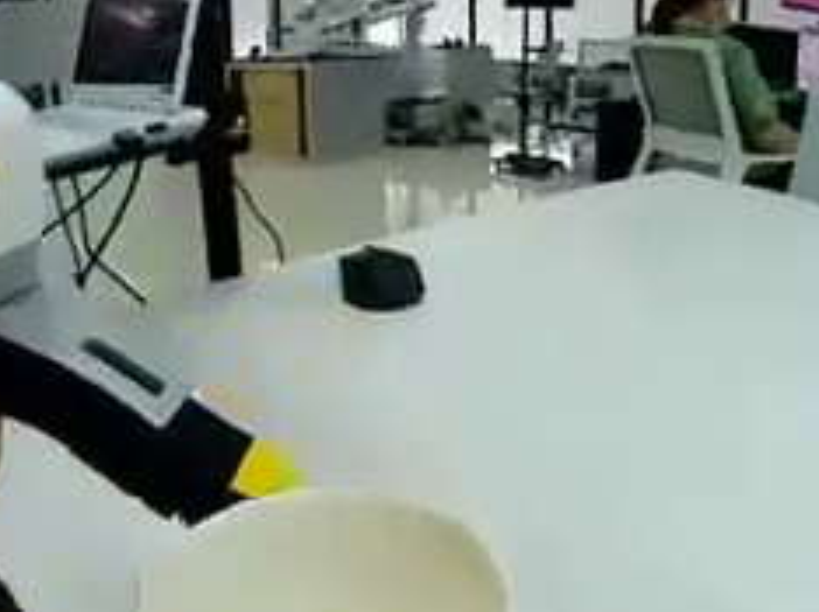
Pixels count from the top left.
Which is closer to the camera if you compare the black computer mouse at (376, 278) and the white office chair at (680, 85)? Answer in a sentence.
Pretty sure it's the black computer mouse.
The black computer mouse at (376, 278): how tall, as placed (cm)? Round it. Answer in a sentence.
Its top is 3 centimetres up.
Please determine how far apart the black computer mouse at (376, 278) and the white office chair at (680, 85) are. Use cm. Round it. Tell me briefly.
Somewhere around 174 centimetres.
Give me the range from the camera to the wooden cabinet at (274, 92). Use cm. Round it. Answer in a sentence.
It's about 500 centimetres away.
